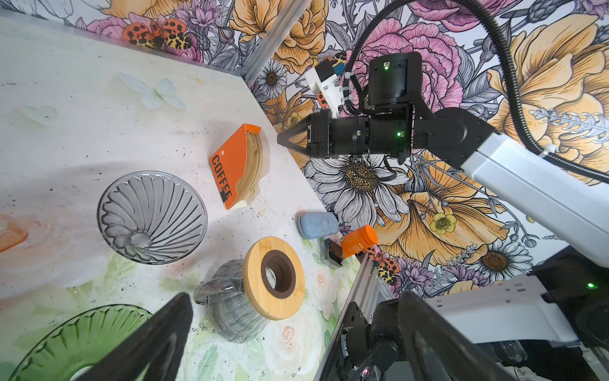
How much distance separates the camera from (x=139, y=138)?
36.9cm

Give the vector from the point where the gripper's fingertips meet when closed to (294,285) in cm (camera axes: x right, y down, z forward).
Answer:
(-0.3, 8.2, 20.3)

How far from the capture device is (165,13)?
0.481 metres

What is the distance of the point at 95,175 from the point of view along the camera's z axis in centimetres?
29.7

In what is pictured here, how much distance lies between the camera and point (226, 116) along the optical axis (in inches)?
22.33

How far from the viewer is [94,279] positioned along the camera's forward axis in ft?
0.801

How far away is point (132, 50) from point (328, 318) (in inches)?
26.87

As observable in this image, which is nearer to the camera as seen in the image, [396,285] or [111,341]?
[111,341]

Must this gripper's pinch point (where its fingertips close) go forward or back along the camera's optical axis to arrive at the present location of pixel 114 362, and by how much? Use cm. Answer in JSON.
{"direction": "back", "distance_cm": 3.4}

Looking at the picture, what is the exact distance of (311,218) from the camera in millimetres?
544

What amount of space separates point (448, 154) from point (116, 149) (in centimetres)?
48.0

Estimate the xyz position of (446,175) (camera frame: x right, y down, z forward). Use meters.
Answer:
(0.402, -0.020, 0.573)

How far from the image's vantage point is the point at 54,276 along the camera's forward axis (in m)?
0.225

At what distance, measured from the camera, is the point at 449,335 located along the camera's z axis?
69 millimetres

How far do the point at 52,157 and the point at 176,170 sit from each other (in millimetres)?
149

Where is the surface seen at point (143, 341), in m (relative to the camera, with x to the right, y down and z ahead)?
(-0.048, 0.047, 0.067)

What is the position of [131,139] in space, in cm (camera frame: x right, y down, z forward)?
(-27.6, -6.8, 35.8)

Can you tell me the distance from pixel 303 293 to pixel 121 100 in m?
0.435

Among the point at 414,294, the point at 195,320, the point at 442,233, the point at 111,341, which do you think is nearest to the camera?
the point at 414,294

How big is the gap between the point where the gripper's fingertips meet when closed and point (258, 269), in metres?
0.193

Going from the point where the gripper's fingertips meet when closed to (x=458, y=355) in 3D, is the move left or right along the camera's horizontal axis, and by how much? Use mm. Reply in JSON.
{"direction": "right", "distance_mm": 49}

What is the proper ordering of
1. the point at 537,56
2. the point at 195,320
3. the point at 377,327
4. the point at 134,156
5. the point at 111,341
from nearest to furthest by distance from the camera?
1. the point at 111,341
2. the point at 195,320
3. the point at 134,156
4. the point at 377,327
5. the point at 537,56

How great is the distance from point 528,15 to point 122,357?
0.756m

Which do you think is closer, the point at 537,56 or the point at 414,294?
the point at 414,294

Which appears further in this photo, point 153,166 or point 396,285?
point 396,285

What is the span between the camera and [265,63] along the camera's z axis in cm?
76.3

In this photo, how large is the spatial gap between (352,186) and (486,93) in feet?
1.283
